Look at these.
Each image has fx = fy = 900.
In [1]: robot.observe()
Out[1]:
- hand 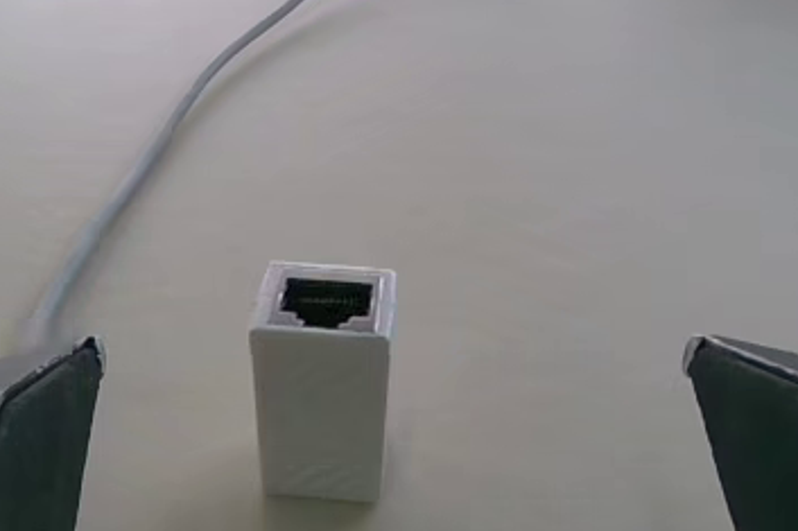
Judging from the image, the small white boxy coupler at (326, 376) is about 1.4 inches long.
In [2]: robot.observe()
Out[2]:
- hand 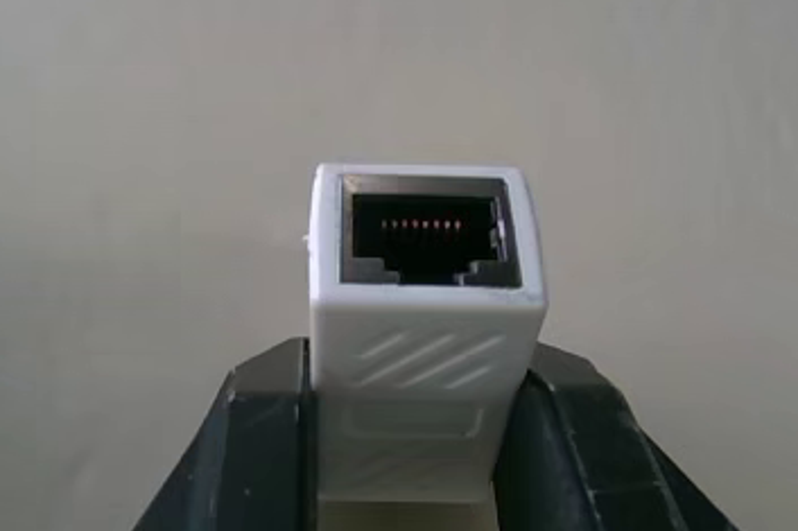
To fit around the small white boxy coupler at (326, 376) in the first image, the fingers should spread 0.8 inches.
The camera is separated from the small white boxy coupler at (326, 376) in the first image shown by 4.9 inches.
